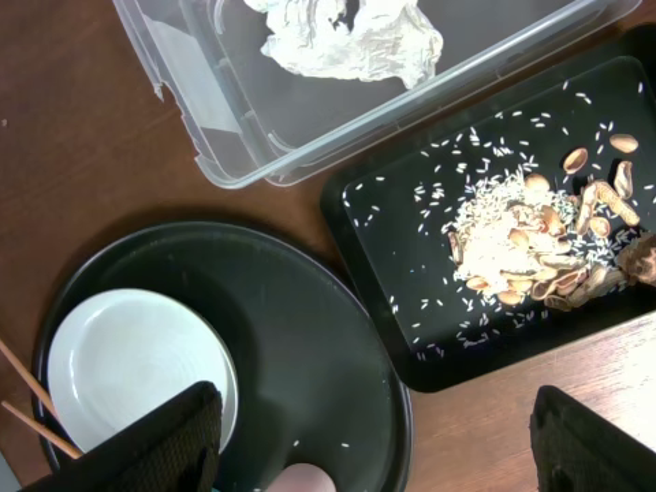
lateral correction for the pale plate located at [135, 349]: left
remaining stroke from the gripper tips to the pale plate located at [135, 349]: 26 centimeters
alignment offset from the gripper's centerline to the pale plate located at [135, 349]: left by 22 centimeters / down by 19 centimeters
